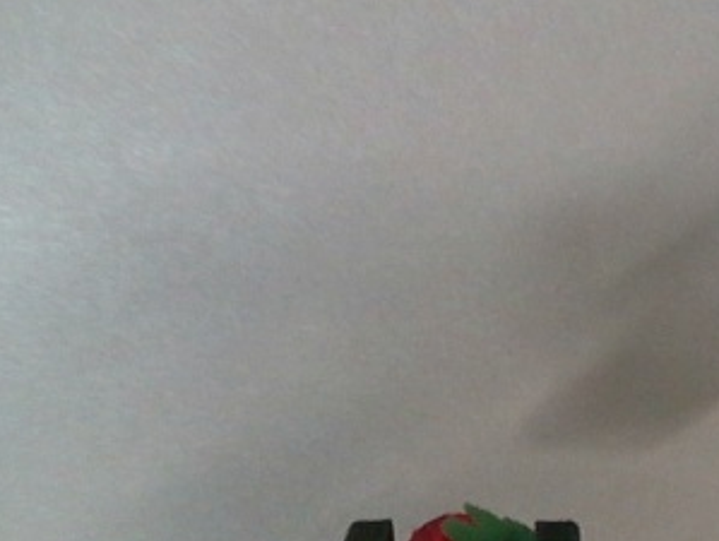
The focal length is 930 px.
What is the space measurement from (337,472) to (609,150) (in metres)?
0.107

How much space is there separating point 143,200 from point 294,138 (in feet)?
0.131

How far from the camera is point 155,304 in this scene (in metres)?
0.236

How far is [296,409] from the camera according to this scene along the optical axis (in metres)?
0.239

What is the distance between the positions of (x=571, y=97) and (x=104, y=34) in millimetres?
104

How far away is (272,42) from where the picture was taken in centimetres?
20.8

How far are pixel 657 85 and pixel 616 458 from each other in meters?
0.093

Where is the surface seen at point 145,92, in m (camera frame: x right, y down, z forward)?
(-0.047, -0.040, 0.218)

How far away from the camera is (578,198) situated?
20.5 centimetres

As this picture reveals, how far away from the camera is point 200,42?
0.693 feet

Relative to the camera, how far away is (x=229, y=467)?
249mm

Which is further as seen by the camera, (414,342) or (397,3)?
(414,342)

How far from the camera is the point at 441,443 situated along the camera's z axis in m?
0.234

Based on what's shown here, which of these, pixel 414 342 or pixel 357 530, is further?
pixel 414 342

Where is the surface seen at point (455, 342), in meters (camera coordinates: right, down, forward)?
(0.023, 0.017, 0.223)

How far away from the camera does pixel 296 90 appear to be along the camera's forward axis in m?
0.210

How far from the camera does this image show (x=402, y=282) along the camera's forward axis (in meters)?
0.221

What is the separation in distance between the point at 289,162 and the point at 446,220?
0.124ft

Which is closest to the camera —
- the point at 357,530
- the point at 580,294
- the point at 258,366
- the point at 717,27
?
the point at 357,530

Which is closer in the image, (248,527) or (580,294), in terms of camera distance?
(580,294)

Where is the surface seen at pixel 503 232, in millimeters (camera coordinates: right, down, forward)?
(33, -9, 211)

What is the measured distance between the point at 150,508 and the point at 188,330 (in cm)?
5.4

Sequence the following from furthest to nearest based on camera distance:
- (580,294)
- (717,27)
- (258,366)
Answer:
(258,366) > (580,294) > (717,27)
